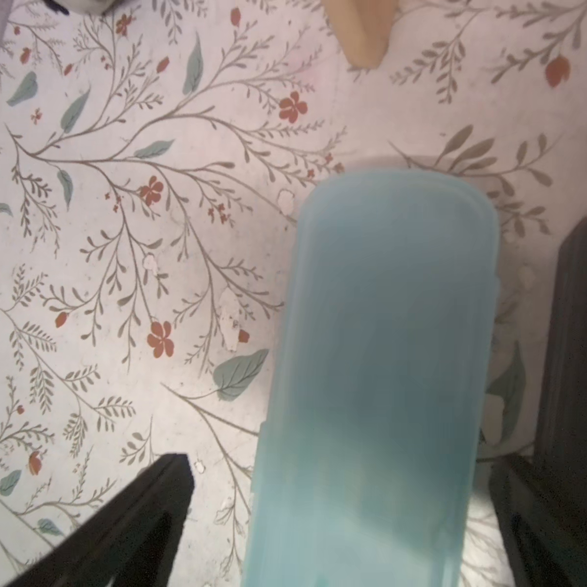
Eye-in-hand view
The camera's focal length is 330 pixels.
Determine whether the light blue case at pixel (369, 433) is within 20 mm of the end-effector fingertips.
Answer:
Nope
